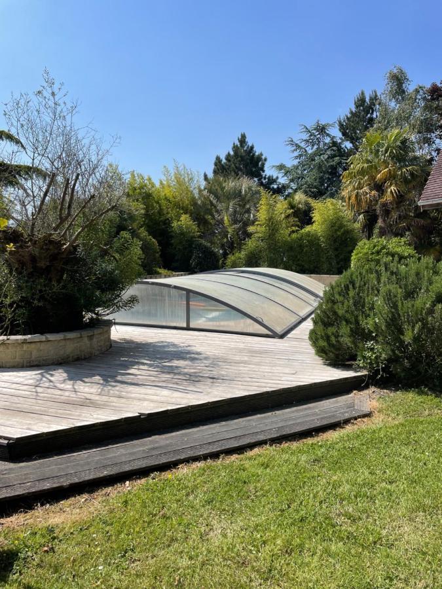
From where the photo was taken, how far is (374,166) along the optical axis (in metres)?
15.6

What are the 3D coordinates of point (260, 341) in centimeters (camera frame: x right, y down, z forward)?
(68, 81, 729)

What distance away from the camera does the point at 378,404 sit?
173 inches

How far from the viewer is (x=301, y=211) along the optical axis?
23.9 metres

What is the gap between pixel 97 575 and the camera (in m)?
1.97

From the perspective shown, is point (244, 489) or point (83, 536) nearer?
point (83, 536)

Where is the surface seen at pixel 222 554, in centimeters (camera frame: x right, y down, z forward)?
(1, 129, 209)

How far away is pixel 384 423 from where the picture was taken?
12.7 ft

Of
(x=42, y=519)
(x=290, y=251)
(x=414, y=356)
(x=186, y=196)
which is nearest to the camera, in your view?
(x=42, y=519)

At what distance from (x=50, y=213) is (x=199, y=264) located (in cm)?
1473

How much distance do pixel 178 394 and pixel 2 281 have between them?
3141mm

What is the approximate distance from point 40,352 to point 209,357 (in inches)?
89.1

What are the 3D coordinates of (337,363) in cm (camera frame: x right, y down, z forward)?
(153, 91, 553)

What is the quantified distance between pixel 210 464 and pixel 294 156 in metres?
32.0

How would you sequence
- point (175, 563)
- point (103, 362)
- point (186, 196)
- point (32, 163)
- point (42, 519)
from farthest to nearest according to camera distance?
point (186, 196)
point (32, 163)
point (103, 362)
point (42, 519)
point (175, 563)

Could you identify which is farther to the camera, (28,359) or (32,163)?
(32,163)

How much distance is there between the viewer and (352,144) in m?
31.5

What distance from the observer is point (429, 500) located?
2525mm

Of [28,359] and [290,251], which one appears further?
[290,251]

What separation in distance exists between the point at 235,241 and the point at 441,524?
2092 cm

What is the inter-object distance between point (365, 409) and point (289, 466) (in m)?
1.50

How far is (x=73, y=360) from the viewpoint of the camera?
584 cm

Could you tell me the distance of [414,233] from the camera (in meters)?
15.9
